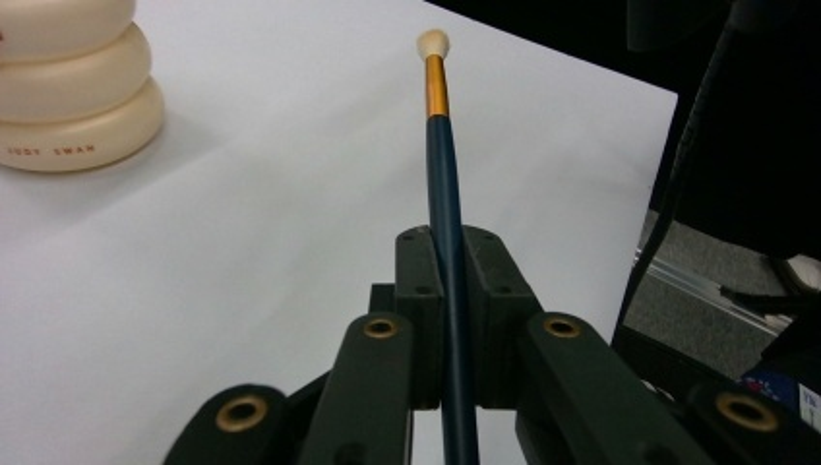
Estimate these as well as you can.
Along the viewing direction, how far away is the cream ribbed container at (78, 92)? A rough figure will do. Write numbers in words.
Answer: Twenty-one centimetres.
